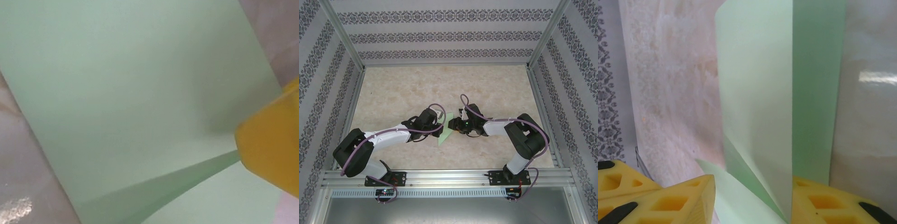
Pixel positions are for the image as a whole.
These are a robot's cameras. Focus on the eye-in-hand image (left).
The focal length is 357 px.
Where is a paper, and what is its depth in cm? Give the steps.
Pixel: (122, 74)
Edge pixels: (33, 131), (246, 17)
Size in pixels = √((246 - 33)² + (131 - 17)²) = 242 px
Physical size ≈ 11.2 cm
Depth = focal length × physical size / size in pixels = 357 × 11.2 / 242 = 16.5 cm
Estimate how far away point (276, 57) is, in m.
0.182
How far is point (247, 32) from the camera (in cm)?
17.8
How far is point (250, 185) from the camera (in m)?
0.167
